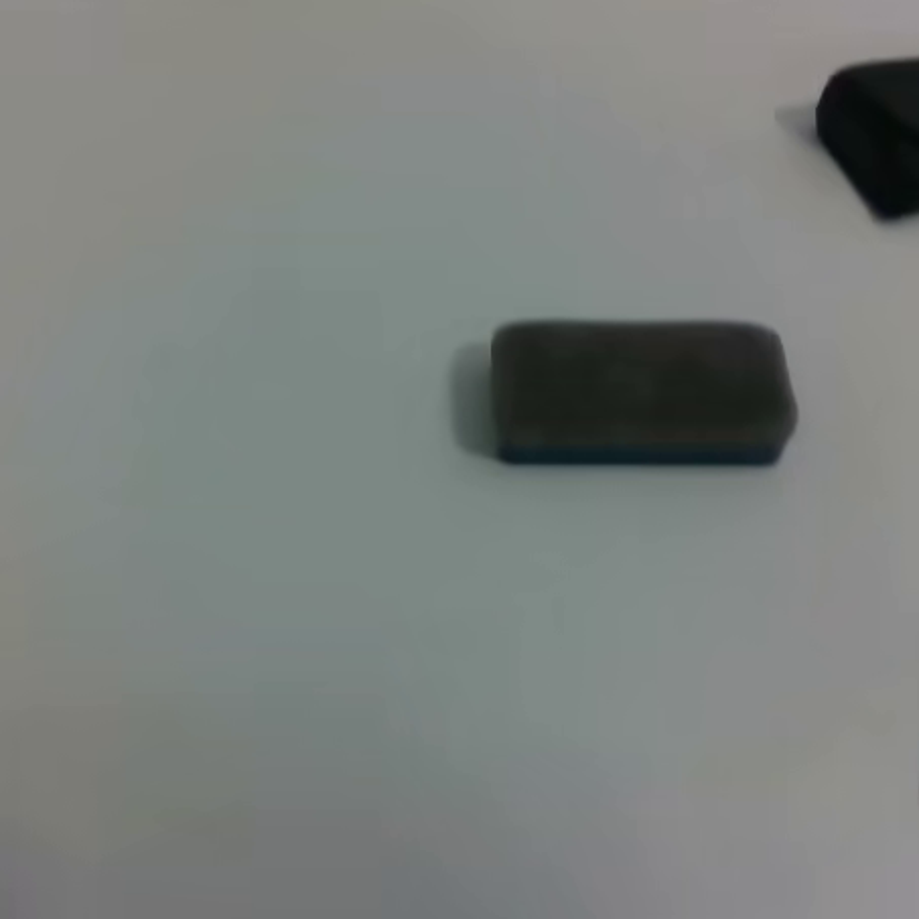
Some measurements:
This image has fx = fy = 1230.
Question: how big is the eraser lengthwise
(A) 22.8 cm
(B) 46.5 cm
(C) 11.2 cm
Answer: (C) 11.2 cm

